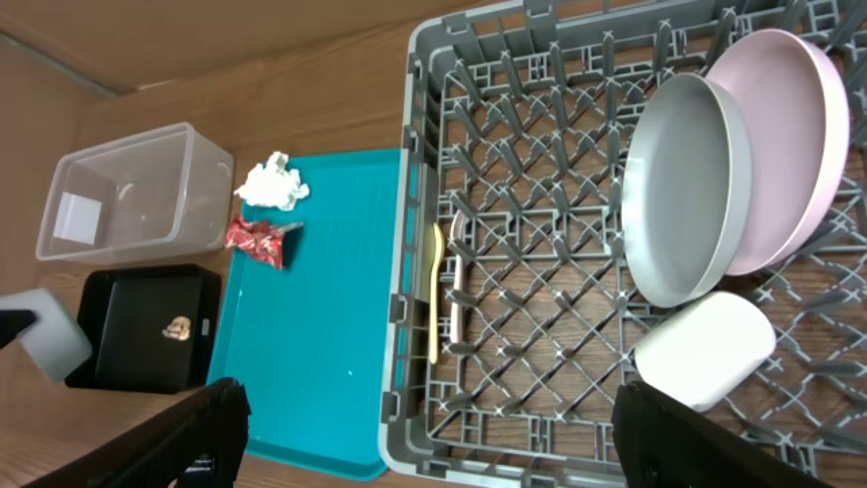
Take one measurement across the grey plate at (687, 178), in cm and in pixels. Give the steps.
Actual size ≈ 16.9 cm
Edges: (678, 303), (696, 76)
Apparent size = √((696 − 678)² + (303 − 76)²) = 228 px
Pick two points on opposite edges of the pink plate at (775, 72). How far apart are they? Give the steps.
Actual size ≈ 15.7 cm
Edges: (771, 30), (794, 250)
Apparent size = √((794 − 771)² + (250 − 30)²) = 221 px
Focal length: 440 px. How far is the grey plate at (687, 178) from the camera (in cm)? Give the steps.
Distance from the camera = focal length × actual size ÷ apparent size = 440 × 16.9 ÷ 228 = 32.6 cm
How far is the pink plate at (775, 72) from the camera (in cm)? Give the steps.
Distance from the camera = focal length × actual size ÷ apparent size = 440 × 15.7 ÷ 221 = 31.3 cm
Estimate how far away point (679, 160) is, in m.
0.373
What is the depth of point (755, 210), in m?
0.331
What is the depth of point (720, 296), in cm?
33.9
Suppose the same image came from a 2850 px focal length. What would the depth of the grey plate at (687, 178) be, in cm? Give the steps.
Distance from the camera = focal length × actual size ÷ apparent size = 2850 × 16.9 ÷ 228 = 211.2 cm
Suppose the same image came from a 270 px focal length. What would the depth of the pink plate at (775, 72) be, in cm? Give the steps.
Distance from the camera = focal length × actual size ÷ apparent size = 270 × 15.7 ÷ 221 = 19.2 cm
